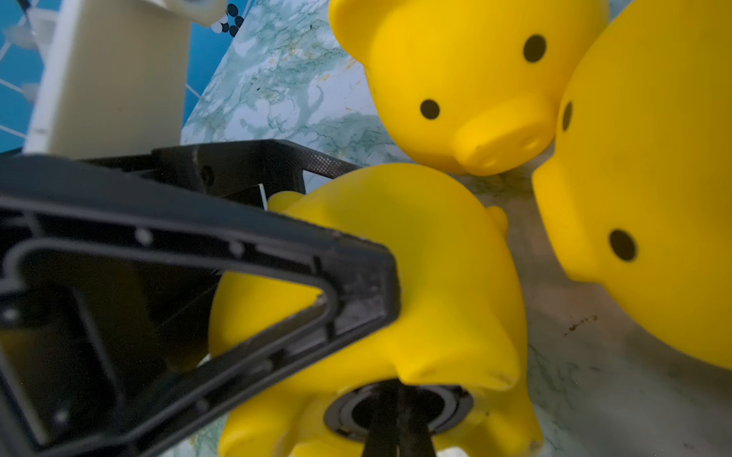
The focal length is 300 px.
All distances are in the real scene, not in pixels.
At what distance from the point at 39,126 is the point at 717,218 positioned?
159 millimetres

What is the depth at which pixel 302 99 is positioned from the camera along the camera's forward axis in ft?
0.990

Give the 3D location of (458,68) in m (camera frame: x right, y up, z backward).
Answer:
(0.032, 0.051, -0.101)

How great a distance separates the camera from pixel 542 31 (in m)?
0.092

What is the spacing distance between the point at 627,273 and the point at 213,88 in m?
0.513

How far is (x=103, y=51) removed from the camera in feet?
0.310

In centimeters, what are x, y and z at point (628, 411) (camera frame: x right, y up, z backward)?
(9.8, -6.4, -10.4)

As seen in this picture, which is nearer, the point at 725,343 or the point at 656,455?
the point at 725,343

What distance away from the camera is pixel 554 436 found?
114mm

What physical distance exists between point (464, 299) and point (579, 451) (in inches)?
3.84

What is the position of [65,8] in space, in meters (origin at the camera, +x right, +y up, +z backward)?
(-0.081, 0.055, -0.088)

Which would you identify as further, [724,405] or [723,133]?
[724,405]

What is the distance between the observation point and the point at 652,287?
0.065 metres

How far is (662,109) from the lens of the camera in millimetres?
58

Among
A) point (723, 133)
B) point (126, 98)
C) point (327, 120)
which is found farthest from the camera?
point (327, 120)

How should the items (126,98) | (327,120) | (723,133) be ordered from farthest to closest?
(327,120) > (126,98) > (723,133)

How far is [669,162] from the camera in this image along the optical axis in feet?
0.187

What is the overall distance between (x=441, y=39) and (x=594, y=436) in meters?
0.147

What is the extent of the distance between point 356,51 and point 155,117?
78 millimetres

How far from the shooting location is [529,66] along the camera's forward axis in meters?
0.097

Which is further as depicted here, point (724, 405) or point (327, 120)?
point (327, 120)

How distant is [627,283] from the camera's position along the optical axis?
71mm

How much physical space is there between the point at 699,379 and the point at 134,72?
8.52 inches
